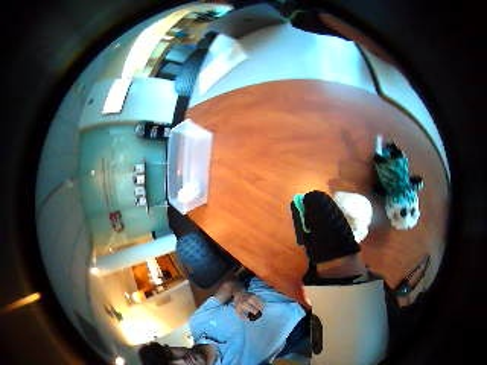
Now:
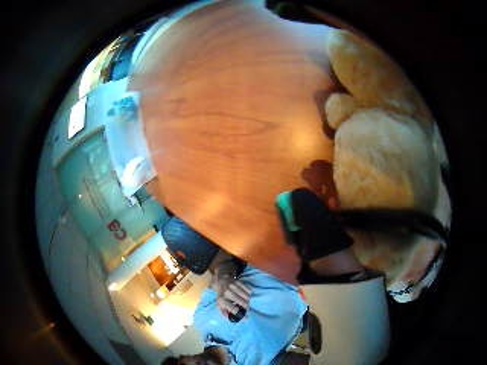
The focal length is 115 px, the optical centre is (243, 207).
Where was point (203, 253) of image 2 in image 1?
[211, 271]
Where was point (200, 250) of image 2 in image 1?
[209, 268]
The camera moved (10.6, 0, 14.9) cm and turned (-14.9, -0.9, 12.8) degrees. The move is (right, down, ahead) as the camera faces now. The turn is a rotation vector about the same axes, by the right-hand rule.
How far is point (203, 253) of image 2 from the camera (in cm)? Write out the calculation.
In image 1: (211, 271)
Lens distortion: too large to triangulate
Depth ≈ 59.9 cm
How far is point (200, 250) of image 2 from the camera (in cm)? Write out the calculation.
In image 1: (209, 268)
Lens distortion: too large to triangulate
Depth ≈ 59.8 cm
